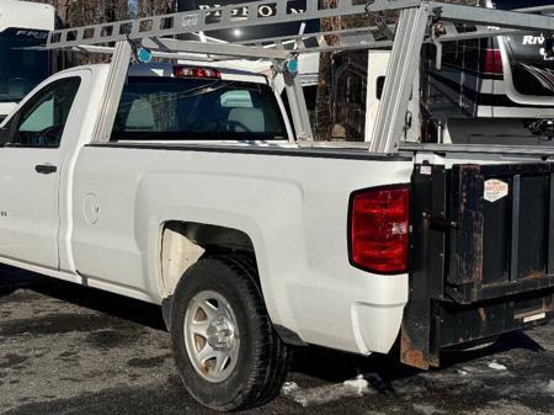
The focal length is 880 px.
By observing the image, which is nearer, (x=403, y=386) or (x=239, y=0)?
(x=403, y=386)

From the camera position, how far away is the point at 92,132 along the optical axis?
568 cm

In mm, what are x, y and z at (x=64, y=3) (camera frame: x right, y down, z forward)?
(-4588, -4418, 18981)

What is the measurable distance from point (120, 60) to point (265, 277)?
2087 millimetres

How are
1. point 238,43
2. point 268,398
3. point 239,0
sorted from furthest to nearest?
point 239,0 > point 238,43 > point 268,398

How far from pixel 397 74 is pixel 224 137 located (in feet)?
8.27

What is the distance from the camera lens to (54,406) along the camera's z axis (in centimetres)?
485

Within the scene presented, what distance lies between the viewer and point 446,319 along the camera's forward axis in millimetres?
4038

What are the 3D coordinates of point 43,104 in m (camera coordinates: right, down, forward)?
(-1.66, -0.74, 6.28)

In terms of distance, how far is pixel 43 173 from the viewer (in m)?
5.91

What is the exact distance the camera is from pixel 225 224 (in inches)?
177

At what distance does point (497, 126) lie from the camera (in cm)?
1200

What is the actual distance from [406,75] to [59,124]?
287cm

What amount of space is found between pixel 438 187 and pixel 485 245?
0.40 meters

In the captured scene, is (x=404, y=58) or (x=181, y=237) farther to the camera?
(x=181, y=237)

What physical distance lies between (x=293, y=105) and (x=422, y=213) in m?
3.25

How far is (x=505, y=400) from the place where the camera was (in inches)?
196

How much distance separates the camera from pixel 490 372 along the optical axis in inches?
217

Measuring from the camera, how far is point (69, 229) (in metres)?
5.72

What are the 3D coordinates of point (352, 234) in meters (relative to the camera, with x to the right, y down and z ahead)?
(0.34, 0.12, 3.89)

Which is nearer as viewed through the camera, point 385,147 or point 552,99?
point 385,147

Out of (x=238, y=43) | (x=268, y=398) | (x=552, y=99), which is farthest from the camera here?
(x=552, y=99)

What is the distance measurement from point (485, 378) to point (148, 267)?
2.16 meters
